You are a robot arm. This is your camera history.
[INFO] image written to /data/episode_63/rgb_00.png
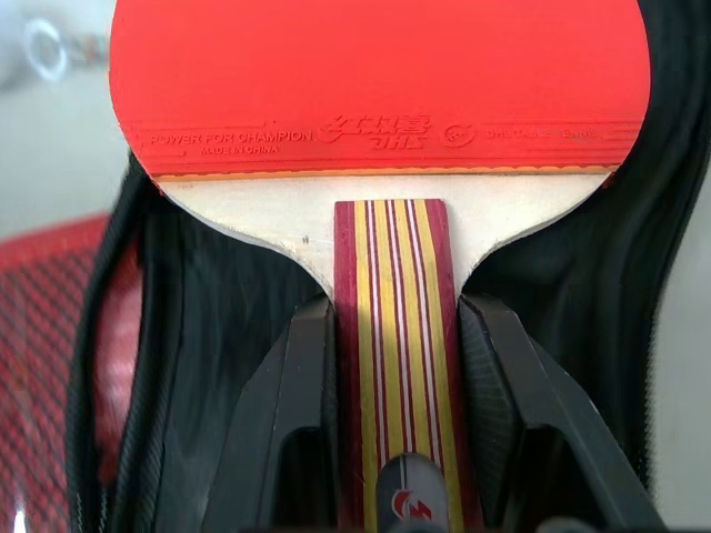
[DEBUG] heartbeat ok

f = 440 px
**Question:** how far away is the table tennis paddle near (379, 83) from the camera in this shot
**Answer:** 11.1 cm

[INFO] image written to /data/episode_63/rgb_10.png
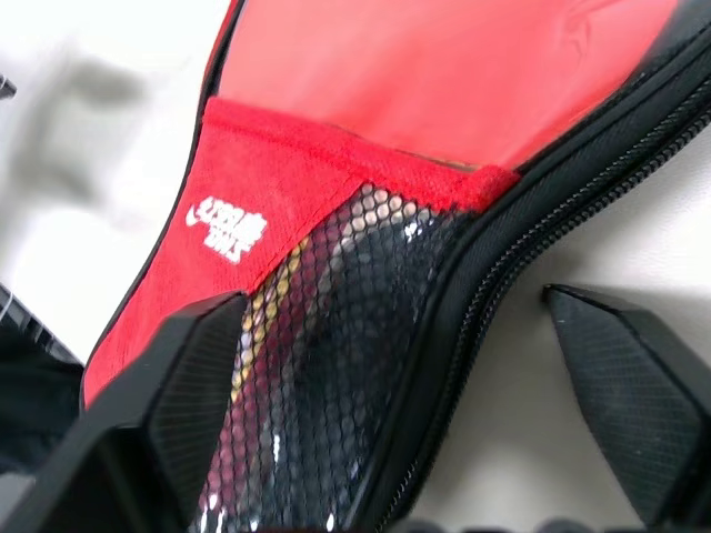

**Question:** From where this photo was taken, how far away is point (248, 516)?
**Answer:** 10.1 cm

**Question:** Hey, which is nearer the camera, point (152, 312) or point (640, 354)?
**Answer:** point (640, 354)

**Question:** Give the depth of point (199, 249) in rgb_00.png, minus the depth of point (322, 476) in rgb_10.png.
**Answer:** 4.6 cm

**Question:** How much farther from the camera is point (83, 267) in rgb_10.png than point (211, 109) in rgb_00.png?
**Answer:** 11.9 cm

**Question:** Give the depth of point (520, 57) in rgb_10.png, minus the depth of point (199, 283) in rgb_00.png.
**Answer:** -3.8 cm

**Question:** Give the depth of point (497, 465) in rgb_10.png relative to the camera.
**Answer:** 10.0 cm

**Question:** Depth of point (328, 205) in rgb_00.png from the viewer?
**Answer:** 10.6 cm

